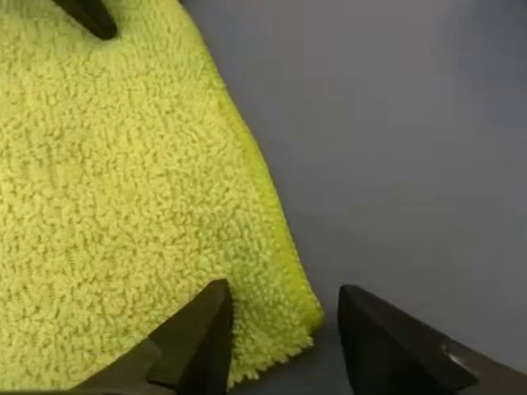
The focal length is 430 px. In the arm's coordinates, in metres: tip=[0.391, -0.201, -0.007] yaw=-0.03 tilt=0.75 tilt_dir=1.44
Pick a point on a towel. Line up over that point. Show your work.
Towel: pixel (51, 191)
Where the gripper would land: (284, 306)
Gap right in the image ~ -0.062 m
Gap up in the image ~ 0.029 m
Image right, in the arm's axes = (cos(yaw), sin(yaw)) = (cos(-0.03), sin(-0.03)) = (1.000, -0.030)
Image up, in the arm's axes = (-sin(yaw), cos(yaw)) = (0.030, 1.000)
Move = gap right * image right + gap up * image up = -0.062 * (1.000, -0.030) + 0.029 * (0.030, 1.000) = (-0.061, 0.031) m
Target = tip + move = (0.391, -0.201) + (-0.061, 0.031) = (0.330, -0.170) m
Length of the move = sqrt((-0.061)**2 + 0.031**2) = 0.068 m
Already lined up (within 0.02 m)? 0.068 >= 0.02, so no
